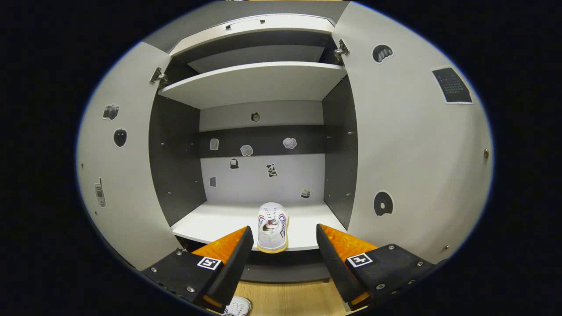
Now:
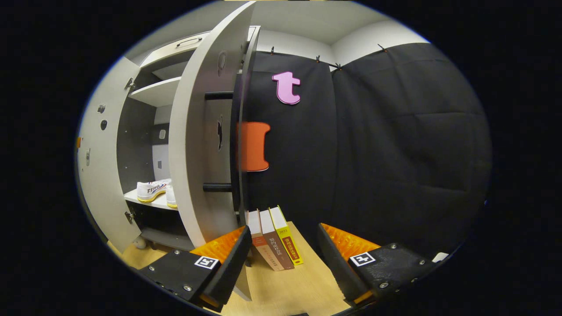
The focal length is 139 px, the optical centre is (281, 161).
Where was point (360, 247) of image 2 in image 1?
on the gripper
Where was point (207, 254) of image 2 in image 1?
on the gripper
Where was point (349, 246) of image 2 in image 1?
on the gripper
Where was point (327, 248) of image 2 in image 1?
on the gripper
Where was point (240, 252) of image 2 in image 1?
on the gripper
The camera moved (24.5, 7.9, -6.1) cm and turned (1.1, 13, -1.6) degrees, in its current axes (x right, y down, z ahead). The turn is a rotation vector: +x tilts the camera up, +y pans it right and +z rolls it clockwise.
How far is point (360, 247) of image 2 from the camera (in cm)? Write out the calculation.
In image 1: it moves with the camera, so can't triangulate
Estimated depth ≈ 8.0 cm
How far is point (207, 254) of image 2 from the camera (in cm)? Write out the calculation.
In image 1: it moves with the camera, so can't triangulate
Estimated depth ≈ 7.6 cm
